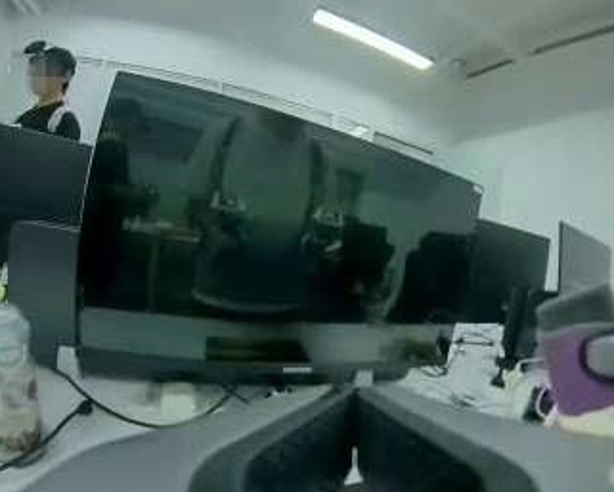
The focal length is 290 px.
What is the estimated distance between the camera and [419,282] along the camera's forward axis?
1.535 ft

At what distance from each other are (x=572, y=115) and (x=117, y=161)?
3481 millimetres

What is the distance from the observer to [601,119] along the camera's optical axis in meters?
1.703

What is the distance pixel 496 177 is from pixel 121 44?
4.295m

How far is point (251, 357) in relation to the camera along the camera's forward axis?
0.397 metres

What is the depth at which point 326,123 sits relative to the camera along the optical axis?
3113 millimetres

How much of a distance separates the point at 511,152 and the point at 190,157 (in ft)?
11.375

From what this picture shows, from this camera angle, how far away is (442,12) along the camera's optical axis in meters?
2.325

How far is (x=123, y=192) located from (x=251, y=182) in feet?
0.526

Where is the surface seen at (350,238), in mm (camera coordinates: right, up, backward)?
(65, 11, -422)

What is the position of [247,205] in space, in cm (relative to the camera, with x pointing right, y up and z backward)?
(-7.8, 5.2, -37.5)

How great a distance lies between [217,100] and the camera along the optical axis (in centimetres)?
34.8

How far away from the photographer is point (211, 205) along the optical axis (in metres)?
0.363

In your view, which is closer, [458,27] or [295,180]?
[295,180]

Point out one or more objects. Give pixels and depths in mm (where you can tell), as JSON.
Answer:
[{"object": "dark monitor", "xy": [276, 259], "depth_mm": 394}, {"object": "bottle", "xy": [6, 372]}]

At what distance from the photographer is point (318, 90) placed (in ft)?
9.966

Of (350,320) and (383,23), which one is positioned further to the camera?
(383,23)

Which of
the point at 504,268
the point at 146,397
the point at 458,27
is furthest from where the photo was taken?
the point at 458,27
